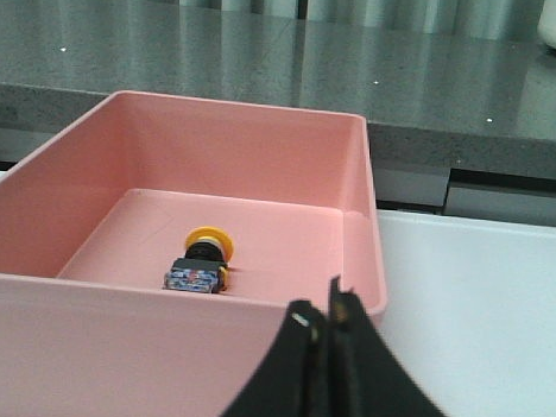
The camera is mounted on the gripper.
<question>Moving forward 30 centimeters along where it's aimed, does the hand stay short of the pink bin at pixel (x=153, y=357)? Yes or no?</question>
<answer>No.</answer>
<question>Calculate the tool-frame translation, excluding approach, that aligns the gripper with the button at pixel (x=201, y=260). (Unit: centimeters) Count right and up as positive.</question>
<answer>(-8.9, -13.6)</answer>
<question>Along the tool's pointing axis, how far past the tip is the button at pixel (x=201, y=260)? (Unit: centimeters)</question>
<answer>28.8</answer>
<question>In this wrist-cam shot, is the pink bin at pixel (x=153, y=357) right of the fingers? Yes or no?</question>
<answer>No.</answer>
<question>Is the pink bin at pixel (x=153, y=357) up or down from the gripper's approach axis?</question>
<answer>down</answer>
